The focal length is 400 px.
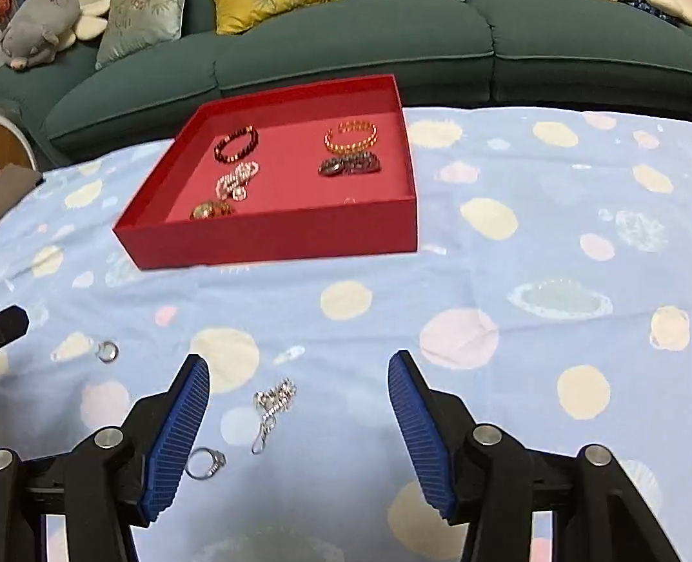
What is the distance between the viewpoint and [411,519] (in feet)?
0.540

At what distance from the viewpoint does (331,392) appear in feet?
0.720

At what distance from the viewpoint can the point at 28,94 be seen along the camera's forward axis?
3.042 feet

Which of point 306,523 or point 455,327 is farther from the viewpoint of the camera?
point 455,327

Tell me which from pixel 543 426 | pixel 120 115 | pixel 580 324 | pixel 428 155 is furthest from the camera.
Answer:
pixel 120 115

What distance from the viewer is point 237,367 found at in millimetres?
239

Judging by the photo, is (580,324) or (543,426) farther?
(580,324)

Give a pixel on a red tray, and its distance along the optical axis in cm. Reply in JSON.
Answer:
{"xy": [271, 238], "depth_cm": 27.7}

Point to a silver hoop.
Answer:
[107,350]

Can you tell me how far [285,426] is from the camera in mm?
208

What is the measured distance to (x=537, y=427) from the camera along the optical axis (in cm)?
18.3

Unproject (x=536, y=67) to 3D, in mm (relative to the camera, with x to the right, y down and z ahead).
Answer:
(470, -489, 763)

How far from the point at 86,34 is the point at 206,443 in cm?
166.0

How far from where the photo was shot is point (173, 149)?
0.369 m

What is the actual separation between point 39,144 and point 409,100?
125.3cm

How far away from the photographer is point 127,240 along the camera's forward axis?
0.286 metres

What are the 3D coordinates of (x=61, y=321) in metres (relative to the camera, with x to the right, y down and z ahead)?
(-0.249, 0.040, 0.285)

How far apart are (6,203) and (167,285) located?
18.26 inches

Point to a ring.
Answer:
(205, 463)

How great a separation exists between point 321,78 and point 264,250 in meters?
0.724
